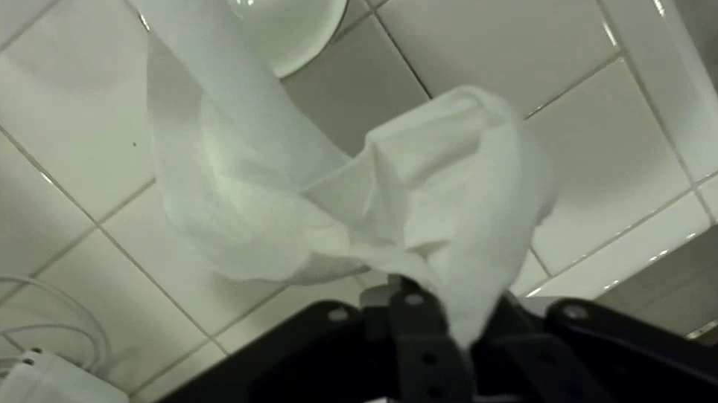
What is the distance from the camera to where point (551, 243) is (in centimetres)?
38.9

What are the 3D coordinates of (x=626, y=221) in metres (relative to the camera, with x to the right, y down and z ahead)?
(0.183, 0.014, 0.389)

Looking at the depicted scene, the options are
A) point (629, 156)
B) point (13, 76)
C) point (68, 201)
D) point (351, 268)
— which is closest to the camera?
point (351, 268)

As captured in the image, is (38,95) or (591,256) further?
(591,256)

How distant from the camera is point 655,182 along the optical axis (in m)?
0.381

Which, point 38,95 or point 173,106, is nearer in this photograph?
point 173,106

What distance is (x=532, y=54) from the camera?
343mm

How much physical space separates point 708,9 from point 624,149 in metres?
1.199

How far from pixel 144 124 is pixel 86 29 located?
0.063m

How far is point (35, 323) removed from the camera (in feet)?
1.227

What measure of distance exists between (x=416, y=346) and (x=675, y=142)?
340mm

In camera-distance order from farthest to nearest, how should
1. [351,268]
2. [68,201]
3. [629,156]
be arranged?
[629,156]
[68,201]
[351,268]

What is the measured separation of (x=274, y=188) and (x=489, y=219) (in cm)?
6.3

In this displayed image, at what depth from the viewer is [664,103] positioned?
1.187ft

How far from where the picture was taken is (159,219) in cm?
35.7

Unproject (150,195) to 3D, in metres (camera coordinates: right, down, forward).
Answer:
(-0.137, -0.004, 0.350)

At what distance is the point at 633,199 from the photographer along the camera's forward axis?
0.384 meters

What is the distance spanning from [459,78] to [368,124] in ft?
0.206

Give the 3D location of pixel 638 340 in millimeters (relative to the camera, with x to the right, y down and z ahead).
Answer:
(56, 28, 113)

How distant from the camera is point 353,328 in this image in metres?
0.117

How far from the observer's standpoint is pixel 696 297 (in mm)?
1586

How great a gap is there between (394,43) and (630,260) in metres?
0.229

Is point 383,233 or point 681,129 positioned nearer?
point 383,233
